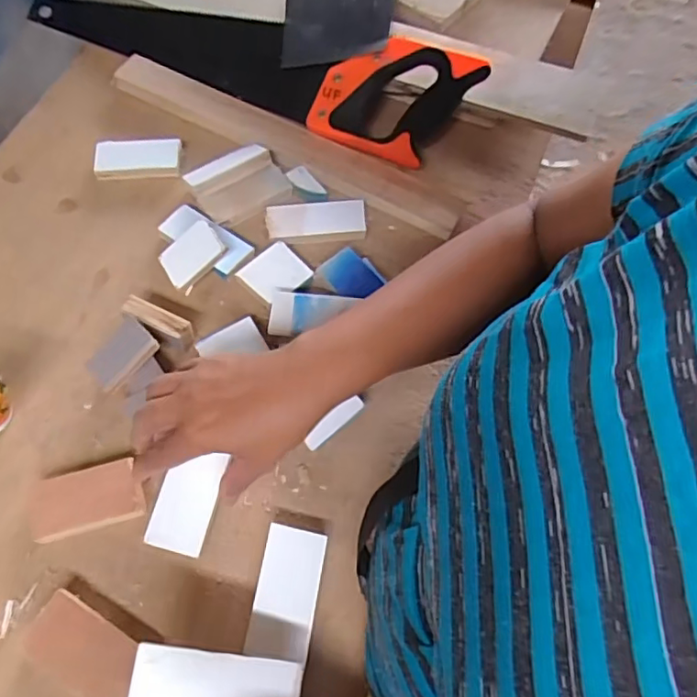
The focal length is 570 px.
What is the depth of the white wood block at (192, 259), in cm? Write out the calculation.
Edge pixels: (167, 277), (217, 233)
True size ≈ 6.1 cm
Apparent size = √((217 − 167)² + (277 − 233)²) = 67 px
Distance = focal length × true size / apparent size = 570 × 6.1 / 67 = 51.9 cm
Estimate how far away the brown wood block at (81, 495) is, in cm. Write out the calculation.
Edge pixels: (30, 517), (143, 485)
True size ≈ 9.0 cm
Apparent size = √((143 − 30)² + (517 − 485)²) = 117 px
Distance = focal length × true size / apparent size = 570 × 9.0 / 117 = 43.8 cm
